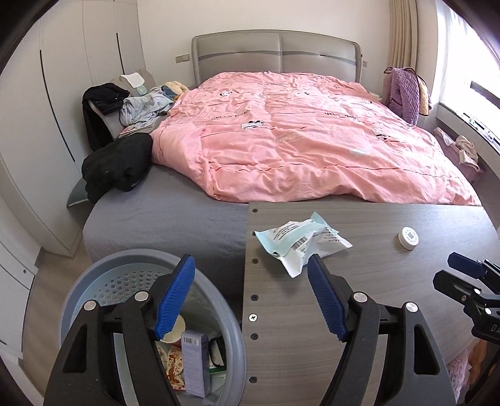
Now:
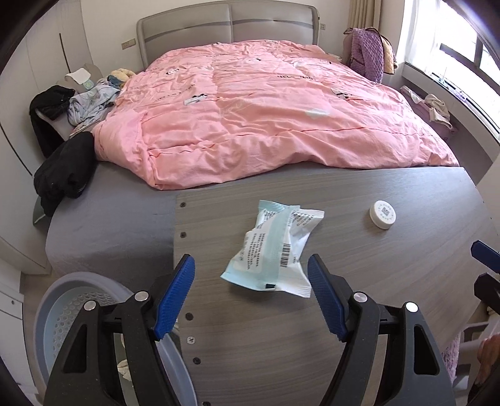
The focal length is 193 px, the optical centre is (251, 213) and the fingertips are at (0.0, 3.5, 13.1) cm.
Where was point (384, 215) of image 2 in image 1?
[409, 238]
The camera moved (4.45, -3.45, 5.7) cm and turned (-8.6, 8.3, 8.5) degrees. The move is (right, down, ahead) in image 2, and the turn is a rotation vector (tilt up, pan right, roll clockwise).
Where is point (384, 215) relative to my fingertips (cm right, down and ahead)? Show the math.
In image 1: (409, 238)
Lens distortion: significant, but it mostly cancels in the depth
Corrected for the turn = (409, 238) rotated by (8.6, -8.3, -8.5) degrees = (367, 189)
Parallax in y = 189 - 215 = -26 px
Pixels from centre = 189 - 213 = -24 px
Depth = (focal length · move down - pixels from centre · move ahead) / parallax = (193 · (-3.45) - (-24) · 5.7) / (-26) = (-665.85 - (-136.8)) / (-26) = -529.05 / (-26) = 20.3 cm
Right of the camera ≈ 17.0 cm
Down from the camera ≈ 0.2 cm
Offset = (right, down, depth) - fingertips = (17.0, 0.2, 20.3) - (0.0, 3.5, 13.1) = (17.0, -3.3, 7.2) cm
Would closing now pinch that exact spot? no
